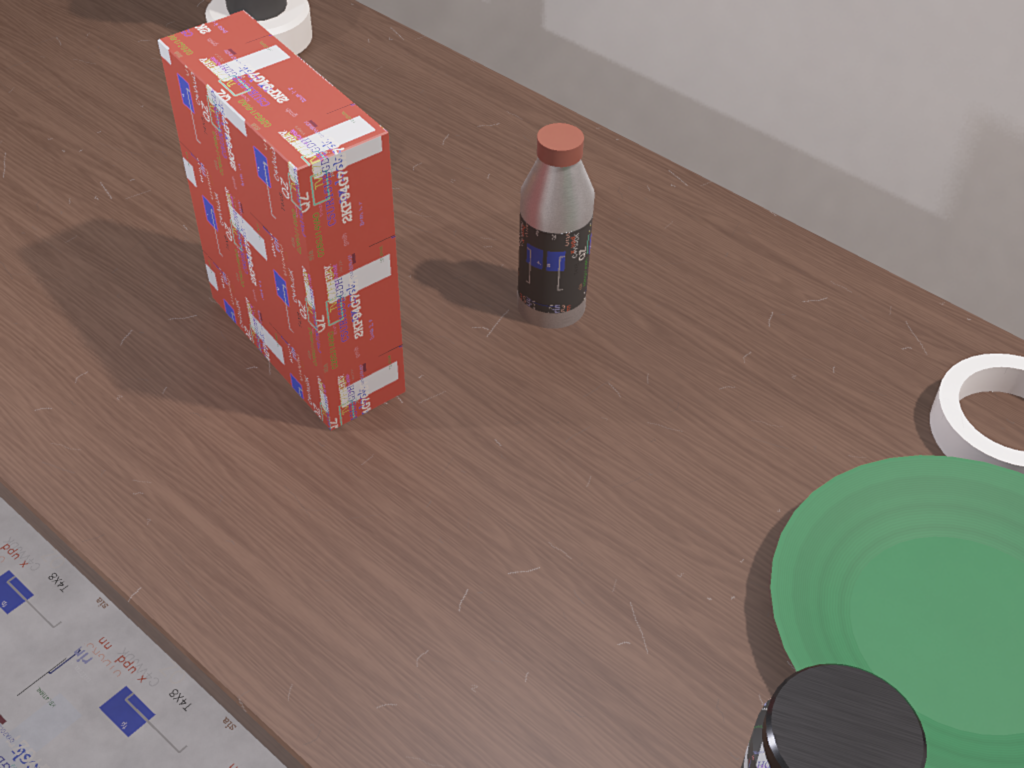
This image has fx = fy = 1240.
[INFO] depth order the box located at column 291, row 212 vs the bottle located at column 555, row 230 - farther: The bottle
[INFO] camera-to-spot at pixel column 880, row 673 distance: 69.1 cm
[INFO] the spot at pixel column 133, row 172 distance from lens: 100.1 cm
